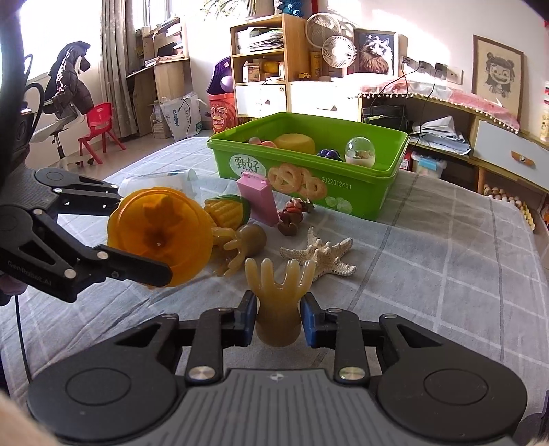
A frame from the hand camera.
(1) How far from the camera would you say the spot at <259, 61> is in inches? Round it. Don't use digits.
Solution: Fifty inches
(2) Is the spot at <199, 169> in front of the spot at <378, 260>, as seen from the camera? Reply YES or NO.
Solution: NO
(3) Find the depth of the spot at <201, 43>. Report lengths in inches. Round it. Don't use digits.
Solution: Sixty-two inches
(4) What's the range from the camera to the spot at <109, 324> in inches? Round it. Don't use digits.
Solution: Seven inches
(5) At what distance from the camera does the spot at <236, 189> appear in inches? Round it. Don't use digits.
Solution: Thirteen inches
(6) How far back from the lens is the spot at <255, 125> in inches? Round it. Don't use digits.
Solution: Sixteen inches
